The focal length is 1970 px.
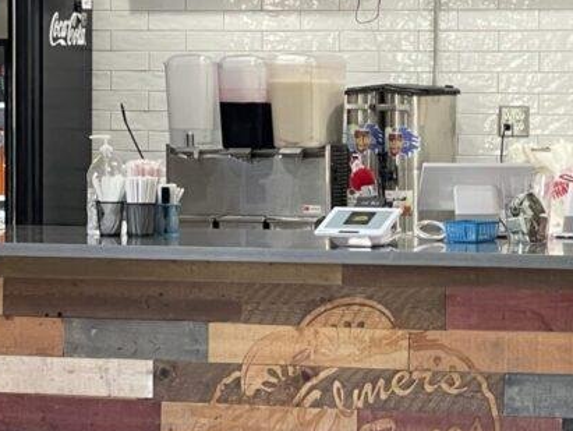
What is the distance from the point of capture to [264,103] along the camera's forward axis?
7863 millimetres

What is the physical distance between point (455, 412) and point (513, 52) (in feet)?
12.2

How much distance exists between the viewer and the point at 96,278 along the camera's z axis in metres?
5.68

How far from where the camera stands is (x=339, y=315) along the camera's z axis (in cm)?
550

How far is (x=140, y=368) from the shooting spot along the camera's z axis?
565 centimetres

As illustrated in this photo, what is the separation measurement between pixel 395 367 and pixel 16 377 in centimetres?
113

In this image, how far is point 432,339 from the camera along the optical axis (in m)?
5.43

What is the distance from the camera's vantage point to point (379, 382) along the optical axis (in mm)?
5472

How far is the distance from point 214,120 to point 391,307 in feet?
9.21

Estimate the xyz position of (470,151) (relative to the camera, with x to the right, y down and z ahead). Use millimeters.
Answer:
(833, -290, 8918)

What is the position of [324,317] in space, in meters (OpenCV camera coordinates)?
(0.11, 0.29, 5.51)

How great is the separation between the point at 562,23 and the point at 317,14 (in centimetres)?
112

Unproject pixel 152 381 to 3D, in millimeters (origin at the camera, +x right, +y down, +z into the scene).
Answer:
(-384, 476, 5642)

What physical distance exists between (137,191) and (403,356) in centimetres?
101

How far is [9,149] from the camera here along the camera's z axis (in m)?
8.33

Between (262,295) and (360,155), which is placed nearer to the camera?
(262,295)

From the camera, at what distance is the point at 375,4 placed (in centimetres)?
899

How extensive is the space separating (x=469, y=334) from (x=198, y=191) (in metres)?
2.74

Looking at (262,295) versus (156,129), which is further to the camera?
(156,129)

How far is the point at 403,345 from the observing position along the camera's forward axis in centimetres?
546
